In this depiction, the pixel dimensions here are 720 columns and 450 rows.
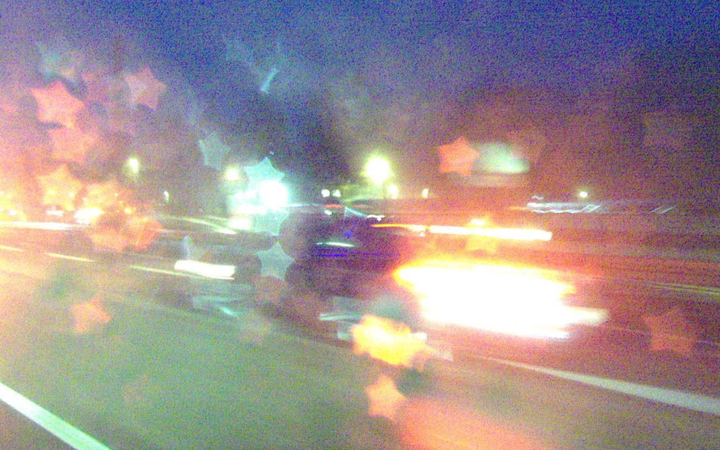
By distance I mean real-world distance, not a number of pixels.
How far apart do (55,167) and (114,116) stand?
47.6m

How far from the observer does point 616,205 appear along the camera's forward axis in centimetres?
4834

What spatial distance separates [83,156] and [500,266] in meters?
64.9

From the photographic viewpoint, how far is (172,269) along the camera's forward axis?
14.1 m

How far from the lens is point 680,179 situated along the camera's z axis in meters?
22.3

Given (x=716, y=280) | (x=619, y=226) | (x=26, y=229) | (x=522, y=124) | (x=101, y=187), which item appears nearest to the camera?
(x=716, y=280)

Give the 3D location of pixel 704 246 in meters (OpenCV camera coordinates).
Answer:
(22.62, 1.31, 37.80)

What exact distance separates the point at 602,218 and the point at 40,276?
39.7 m

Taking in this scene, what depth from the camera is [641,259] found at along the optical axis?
7847 mm

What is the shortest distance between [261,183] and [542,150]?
17326 mm

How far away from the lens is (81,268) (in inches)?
527

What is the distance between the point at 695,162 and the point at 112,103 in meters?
26.1

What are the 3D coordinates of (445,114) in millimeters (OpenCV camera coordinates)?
(4302, -5520, 27451)

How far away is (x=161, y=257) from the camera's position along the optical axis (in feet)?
58.7

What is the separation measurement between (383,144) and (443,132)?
2069 centimetres

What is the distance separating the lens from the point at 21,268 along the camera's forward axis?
13405mm

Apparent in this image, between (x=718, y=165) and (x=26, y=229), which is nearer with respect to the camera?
(x=718, y=165)

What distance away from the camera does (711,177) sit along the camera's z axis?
20.4 m

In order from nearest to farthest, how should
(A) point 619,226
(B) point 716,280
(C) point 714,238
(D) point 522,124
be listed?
(B) point 716,280, (D) point 522,124, (C) point 714,238, (A) point 619,226

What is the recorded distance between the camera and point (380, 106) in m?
47.2

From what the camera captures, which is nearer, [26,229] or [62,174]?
[26,229]

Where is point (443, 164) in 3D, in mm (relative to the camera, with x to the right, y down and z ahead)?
(4179, -3045, 27636)

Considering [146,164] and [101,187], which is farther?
[101,187]
